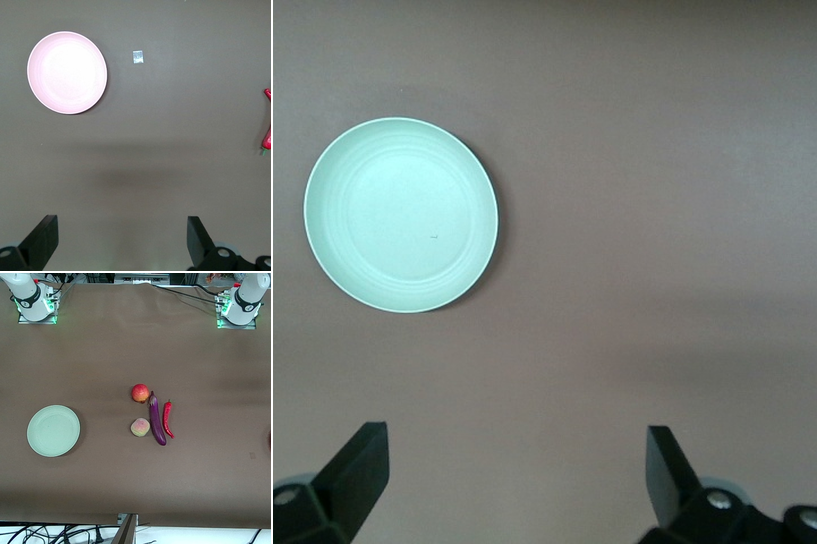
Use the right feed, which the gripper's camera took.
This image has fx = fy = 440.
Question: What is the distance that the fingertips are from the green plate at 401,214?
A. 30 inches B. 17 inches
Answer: B

